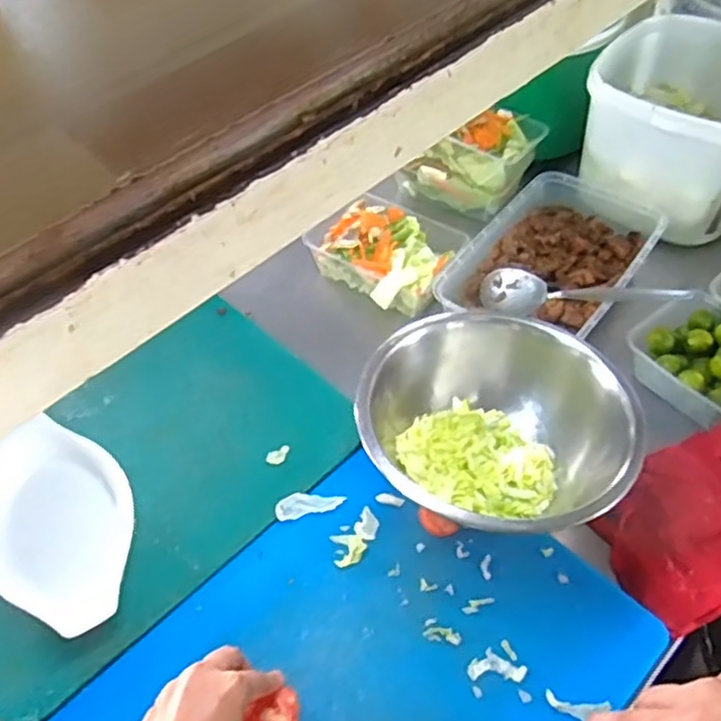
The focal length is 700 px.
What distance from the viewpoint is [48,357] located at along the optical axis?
0.149m

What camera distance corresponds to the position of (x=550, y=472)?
0.631 meters

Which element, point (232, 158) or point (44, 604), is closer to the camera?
point (232, 158)

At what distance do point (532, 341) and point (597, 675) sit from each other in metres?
0.273

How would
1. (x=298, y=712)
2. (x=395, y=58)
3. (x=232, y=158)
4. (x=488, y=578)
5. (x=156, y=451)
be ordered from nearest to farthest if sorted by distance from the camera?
1. (x=232, y=158)
2. (x=395, y=58)
3. (x=298, y=712)
4. (x=488, y=578)
5. (x=156, y=451)

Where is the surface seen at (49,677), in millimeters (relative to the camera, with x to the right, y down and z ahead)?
(-241, 246, 544)

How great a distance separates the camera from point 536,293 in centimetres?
73.9

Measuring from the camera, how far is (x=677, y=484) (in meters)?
0.638

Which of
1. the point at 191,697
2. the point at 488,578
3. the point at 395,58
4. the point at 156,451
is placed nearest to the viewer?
the point at 395,58

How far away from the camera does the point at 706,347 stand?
698 mm

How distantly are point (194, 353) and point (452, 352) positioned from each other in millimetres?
278

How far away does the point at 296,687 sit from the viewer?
0.540 metres

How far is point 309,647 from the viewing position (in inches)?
22.11

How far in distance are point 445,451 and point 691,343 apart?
0.287m

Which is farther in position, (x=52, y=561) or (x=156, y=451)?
(x=156, y=451)

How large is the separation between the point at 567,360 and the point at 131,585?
0.423m

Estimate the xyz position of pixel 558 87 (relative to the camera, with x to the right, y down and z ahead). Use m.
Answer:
(0.249, -0.343, 0.883)

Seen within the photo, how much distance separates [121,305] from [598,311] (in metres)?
0.618

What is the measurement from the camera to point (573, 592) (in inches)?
22.52

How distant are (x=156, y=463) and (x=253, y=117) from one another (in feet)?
1.766

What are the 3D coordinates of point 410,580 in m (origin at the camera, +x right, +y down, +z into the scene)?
(0.042, 0.184, 0.586)

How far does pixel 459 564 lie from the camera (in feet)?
1.941

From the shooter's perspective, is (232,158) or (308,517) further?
(308,517)
